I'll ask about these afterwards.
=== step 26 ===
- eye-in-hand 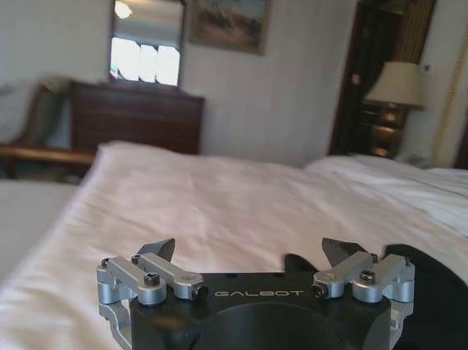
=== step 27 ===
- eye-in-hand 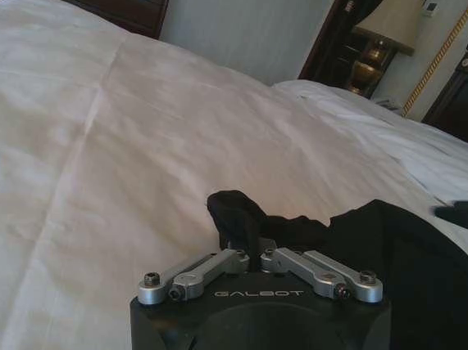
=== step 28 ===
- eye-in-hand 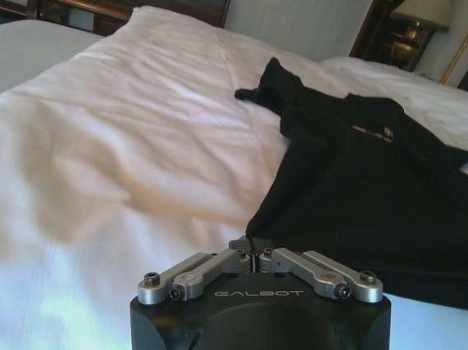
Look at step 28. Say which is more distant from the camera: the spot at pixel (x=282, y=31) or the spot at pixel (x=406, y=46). the spot at pixel (x=282, y=31)
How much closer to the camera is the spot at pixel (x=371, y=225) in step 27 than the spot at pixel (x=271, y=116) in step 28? 19 centimeters
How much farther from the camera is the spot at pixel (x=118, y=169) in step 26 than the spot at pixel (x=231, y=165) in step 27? 64 centimeters
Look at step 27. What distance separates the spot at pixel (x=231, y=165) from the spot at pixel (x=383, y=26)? about 205 centimeters
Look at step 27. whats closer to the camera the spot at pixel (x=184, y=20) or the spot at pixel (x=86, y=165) the spot at pixel (x=86, y=165)
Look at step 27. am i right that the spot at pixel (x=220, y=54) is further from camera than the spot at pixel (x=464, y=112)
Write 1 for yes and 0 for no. 1
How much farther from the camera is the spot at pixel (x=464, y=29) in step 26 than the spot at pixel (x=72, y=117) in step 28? 183 centimeters
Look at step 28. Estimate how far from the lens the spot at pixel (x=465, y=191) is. about 48 centimeters
